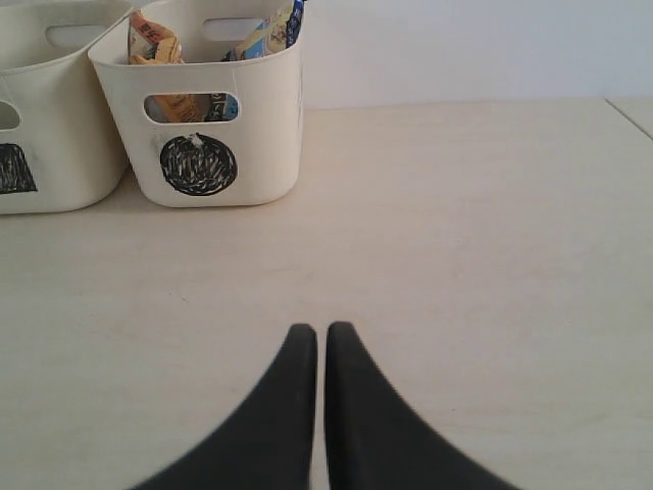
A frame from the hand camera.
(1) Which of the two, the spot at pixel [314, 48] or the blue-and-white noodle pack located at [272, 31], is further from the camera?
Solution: The spot at pixel [314, 48]
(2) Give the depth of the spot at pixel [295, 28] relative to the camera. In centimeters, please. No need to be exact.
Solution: Around 51 cm
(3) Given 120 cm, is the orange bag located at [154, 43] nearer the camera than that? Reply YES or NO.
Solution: YES
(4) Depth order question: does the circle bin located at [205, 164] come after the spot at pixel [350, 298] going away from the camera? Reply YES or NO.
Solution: YES
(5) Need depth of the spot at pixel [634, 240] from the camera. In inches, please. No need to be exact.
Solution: Around 16 in
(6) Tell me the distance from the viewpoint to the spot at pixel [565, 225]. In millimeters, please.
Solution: Around 438 mm
